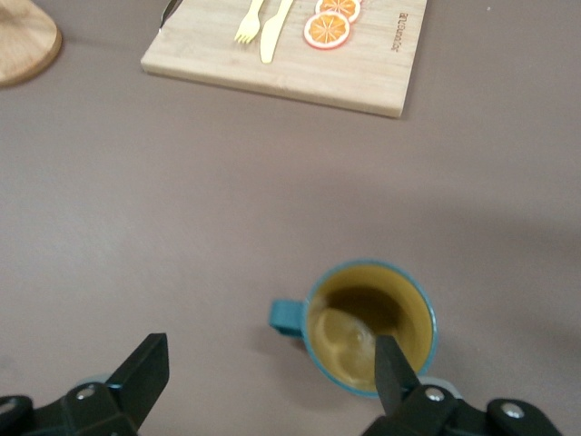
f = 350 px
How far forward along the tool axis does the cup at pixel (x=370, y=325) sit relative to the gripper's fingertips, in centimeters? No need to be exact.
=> about 10 centimeters
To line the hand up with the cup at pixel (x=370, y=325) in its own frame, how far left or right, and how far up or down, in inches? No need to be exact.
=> right by 3 inches and down by 1 inch
